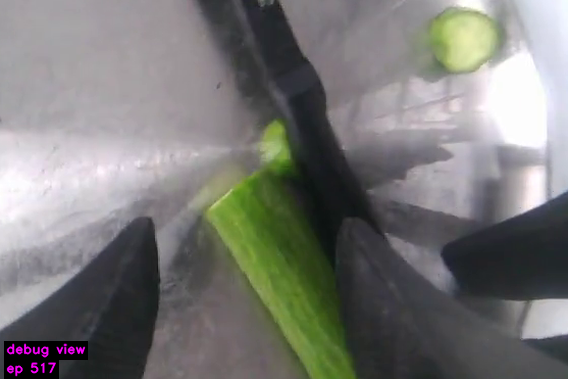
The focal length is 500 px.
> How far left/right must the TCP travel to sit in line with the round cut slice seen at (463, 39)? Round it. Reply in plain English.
It comes to 0.09 meters to the right.
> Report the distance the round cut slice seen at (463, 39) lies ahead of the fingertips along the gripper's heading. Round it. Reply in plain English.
Around 0.11 meters to go.
